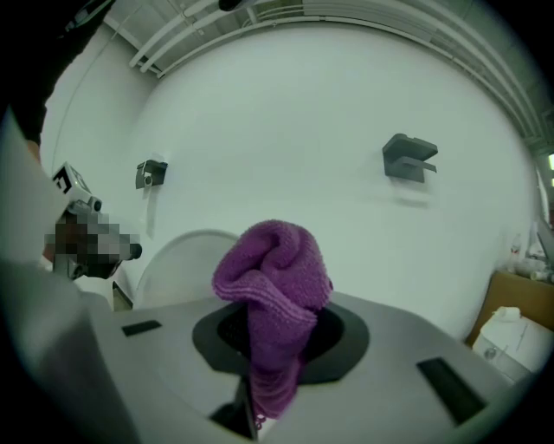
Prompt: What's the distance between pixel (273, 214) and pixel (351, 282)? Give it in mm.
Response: 318

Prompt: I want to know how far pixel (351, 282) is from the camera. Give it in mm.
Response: 344

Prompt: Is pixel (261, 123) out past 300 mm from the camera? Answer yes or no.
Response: yes

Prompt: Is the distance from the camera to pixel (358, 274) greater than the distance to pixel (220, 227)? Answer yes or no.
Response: no

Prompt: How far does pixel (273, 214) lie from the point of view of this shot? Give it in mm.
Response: 405

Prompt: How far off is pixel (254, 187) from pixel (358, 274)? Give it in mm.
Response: 429

